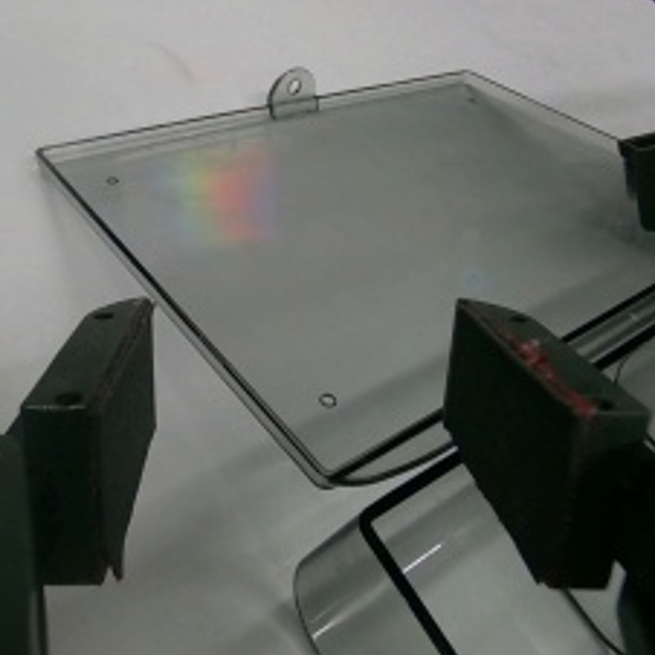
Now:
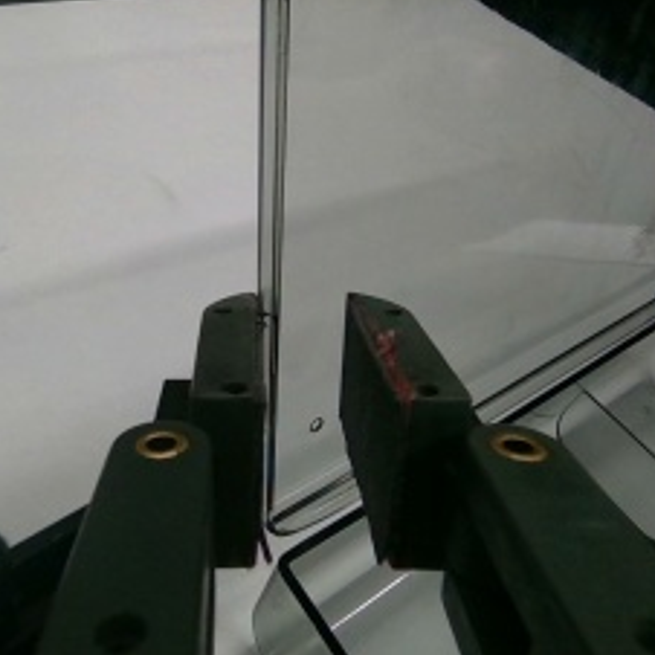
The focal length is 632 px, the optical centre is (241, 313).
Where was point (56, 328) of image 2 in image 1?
[52, 217]
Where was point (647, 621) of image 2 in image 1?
on the gripper
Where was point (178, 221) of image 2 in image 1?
[196, 103]
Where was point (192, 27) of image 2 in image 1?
out of view
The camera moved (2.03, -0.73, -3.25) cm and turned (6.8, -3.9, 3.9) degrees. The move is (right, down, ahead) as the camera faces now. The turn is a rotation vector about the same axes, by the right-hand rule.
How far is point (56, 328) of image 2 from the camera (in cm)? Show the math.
Same point in image 1: (52, 217)
Lens distortion: small
Without the rotation = (52, 217) rotated by (-6.8, 3.9, -3.9) degrees = (96, 305)
Shift in x = 96 - 56 = 40 px
Pixels from centre = 96 - 241 = -145 px
Depth = (focal length * move right - pixels from centre * move ahead) / shift = (632 * 2.03 - (-145) * (-3.25)) / 40 = (1282.96 - 471.25) / 40 = 811.71 / 40 = 20.3 cm
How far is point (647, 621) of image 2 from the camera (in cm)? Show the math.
Same point in image 1: it moves with the camera, so can't triangulate
Depth by eye ~ 5.0 cm
